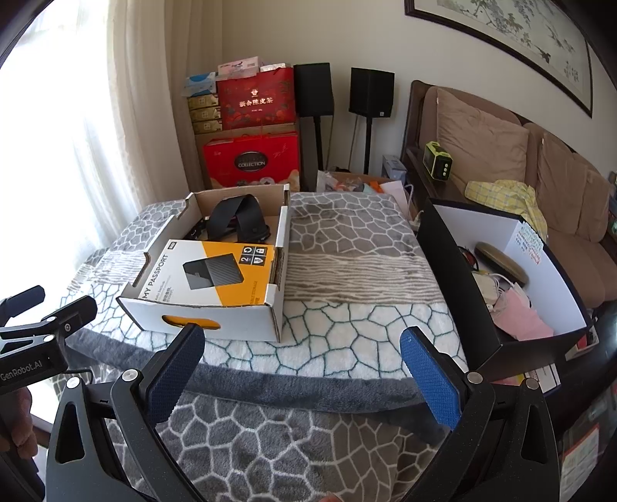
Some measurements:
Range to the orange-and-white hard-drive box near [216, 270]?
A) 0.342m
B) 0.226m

B

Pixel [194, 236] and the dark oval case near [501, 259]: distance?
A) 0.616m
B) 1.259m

A

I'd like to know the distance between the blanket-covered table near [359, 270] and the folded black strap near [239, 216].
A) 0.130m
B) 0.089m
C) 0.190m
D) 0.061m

C

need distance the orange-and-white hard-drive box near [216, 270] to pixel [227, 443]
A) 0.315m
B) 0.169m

B

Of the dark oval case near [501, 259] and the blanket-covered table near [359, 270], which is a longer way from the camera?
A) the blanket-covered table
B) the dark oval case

B

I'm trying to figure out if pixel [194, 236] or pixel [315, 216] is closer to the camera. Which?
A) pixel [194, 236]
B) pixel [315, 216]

A

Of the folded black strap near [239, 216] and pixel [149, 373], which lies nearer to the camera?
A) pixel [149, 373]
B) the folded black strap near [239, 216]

A

